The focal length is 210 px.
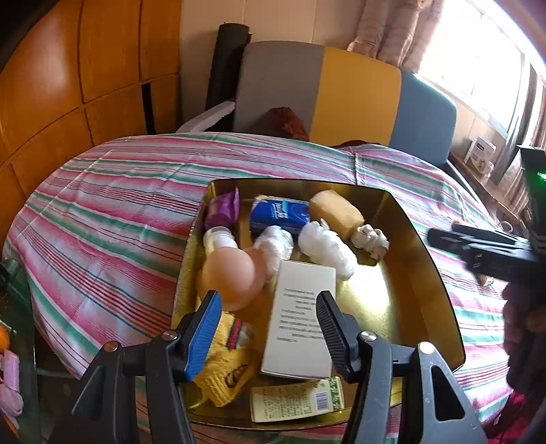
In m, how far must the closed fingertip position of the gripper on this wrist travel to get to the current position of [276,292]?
0.036

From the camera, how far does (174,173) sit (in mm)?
377

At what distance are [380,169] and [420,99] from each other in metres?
0.703

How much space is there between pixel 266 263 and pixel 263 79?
3.151 feet

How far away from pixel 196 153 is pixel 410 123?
96.3 centimetres

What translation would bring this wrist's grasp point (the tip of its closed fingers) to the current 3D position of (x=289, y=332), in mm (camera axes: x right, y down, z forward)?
(16, 34, 14)

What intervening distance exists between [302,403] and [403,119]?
3.609ft

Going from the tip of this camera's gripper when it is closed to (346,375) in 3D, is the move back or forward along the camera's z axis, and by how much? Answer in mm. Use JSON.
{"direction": "back", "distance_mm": 67}

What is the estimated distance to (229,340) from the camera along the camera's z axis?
142 millimetres

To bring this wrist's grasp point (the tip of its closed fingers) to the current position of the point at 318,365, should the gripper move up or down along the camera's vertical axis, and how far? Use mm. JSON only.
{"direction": "down", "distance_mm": 56}

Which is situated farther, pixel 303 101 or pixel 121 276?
pixel 303 101

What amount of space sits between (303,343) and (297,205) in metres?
0.181

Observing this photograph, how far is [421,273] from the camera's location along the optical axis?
0.218 m

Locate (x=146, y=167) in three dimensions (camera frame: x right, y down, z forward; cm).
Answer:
(-27.4, -15.9, 39.4)

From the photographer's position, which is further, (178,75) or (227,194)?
(178,75)

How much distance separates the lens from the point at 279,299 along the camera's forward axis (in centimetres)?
16.1

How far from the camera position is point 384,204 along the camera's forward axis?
302 millimetres

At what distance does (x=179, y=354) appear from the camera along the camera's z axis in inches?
2.73

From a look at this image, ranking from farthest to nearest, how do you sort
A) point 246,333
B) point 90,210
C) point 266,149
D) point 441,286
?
point 266,149, point 90,210, point 441,286, point 246,333

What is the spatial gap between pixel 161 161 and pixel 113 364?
0.462 metres

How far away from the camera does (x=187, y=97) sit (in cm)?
111.0

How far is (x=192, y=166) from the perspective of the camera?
0.396 metres

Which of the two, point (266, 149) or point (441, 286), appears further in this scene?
point (266, 149)

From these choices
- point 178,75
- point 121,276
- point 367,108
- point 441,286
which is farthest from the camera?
point 178,75

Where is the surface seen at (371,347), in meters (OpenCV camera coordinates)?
(0.040, 0.042, 0.066)

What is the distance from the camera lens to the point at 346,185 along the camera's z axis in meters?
0.293

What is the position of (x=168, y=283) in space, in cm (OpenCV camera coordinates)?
(-11.9, 5.3, 22.5)
